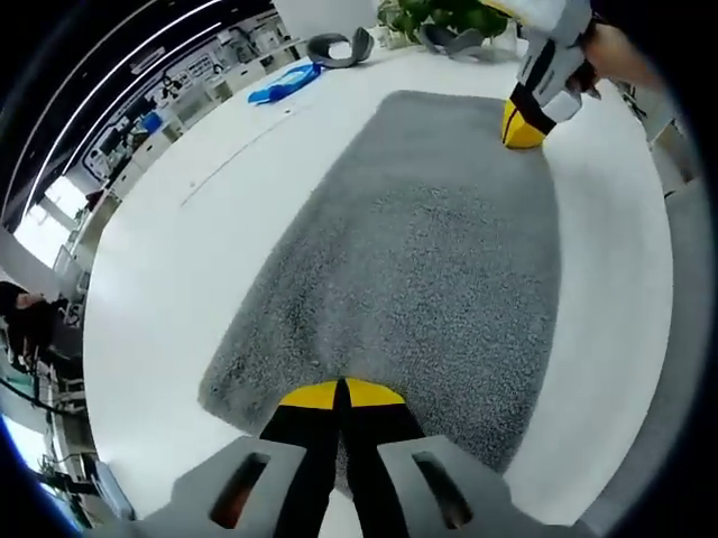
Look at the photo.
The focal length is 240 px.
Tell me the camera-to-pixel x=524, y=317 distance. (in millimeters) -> 102 millimeters
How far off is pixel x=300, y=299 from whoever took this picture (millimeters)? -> 143 millimeters
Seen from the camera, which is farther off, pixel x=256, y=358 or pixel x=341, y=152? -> Pixel x=341, y=152
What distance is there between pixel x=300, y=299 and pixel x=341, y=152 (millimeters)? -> 160 millimeters
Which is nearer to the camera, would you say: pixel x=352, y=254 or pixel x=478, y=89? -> Pixel x=352, y=254
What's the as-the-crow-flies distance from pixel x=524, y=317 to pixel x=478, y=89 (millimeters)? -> 347 millimeters
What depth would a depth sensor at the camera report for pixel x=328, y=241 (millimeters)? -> 161 millimeters
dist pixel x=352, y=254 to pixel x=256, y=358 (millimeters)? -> 88 millimeters
